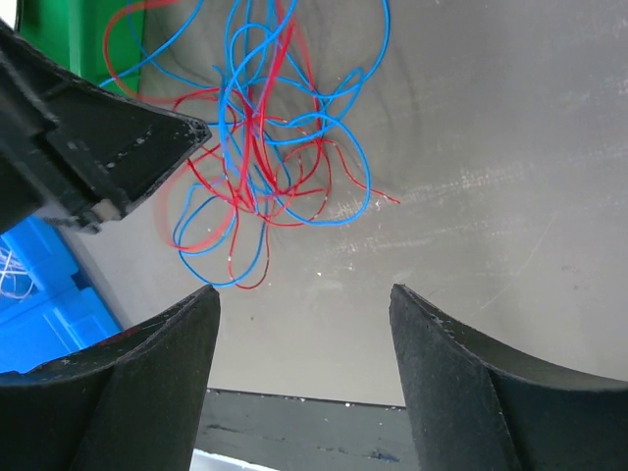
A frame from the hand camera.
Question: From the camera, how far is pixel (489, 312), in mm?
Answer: 249 millimetres

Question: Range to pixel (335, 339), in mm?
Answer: 329 millimetres

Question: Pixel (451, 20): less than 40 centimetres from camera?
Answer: Yes

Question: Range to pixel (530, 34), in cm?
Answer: 17.8 centimetres

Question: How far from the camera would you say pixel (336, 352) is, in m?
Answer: 0.336 metres

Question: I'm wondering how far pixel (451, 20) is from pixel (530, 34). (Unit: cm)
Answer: 3.7 centimetres

